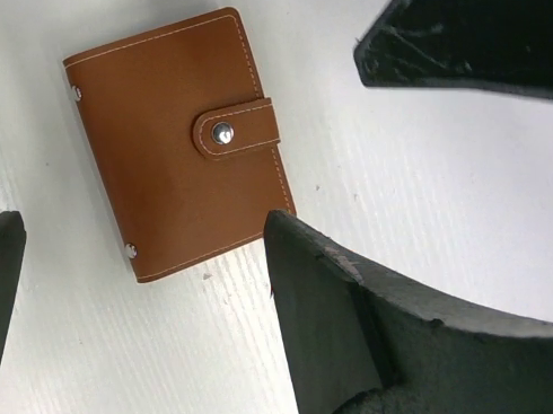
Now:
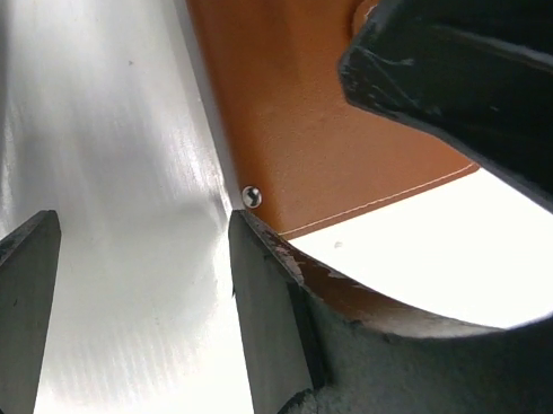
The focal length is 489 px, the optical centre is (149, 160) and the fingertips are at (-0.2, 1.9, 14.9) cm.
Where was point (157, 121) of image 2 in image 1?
[67, 204]
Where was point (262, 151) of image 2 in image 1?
[137, 218]
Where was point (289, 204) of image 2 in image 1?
[156, 255]
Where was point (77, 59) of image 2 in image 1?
[8, 166]
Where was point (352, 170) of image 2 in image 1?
[200, 229]
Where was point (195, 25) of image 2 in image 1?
[90, 137]
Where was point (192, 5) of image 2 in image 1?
[86, 123]
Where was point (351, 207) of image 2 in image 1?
[202, 253]
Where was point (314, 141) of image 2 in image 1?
[172, 211]
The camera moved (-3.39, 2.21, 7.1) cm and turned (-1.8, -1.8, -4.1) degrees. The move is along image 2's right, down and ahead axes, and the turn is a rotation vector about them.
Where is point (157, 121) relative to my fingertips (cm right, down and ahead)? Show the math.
Match in image 1: (67, 204)
Lens distortion: small
With the camera's turn undone = (67, 204) rotated by (1.8, 1.8, 4.1) degrees = (81, 183)
Shift in x = 81 - 157 = -76 px
Pixels from centre = 81 - 149 = -68 px
Depth = (focal length × move right - pixels from centre × move ahead) / shift = (489 × (-3.39) - (-68) × 7.1) / (-76) = (-1657.71 - (-482.8)) / (-76) = -1174.91 / (-76) = 15.5 cm
Right of the camera = (x - centre x) × depth / focal length = (157 - 149) × 15.5 / 489 = 0.3 cm
Down from the camera = (y - centre y) × depth / focal length = (121 - 160) × 15.5 / 489 = -1.2 cm
From the fingertips = (right, down, depth) - fingertips = (0.3, -1.2, 15.5) - (-0.2, 1.9, 14.9) = (0.5, -3.1, 0.6) cm
Would the fingertips close on that exact spot? no
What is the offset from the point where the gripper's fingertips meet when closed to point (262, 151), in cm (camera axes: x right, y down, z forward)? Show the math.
Match in image 1: (137, 218)
Lens distortion: small
With the camera's turn undone = (137, 218) rotated by (1.8, 1.8, 4.1) degrees = (149, 202)
Shift in x = 149 - 262 = -113 px
Pixels from centre = 149 - 149 = 0 px
Depth = (focal length × move right - pixels from centre × move ahead) / shift = (489 × (-3.39) - 0 × 7.1) / (-113) = (-1657.71 - 0) / (-113) = -1657.71 / (-113) = 14.7 cm
Right of the camera = (x - centre x) × depth / focal length = (262 - 149) × 14.7 / 489 = 3.4 cm
Down from the camera = (y - centre y) × depth / focal length = (151 - 160) × 14.7 / 489 = -0.3 cm
From the fingertips = (right, down, depth) - fingertips = (3.4, -0.3, 14.7) - (-0.2, 1.9, 14.9) = (3.6, -2.2, -0.2) cm
Would the fingertips close on that exact spot? maybe
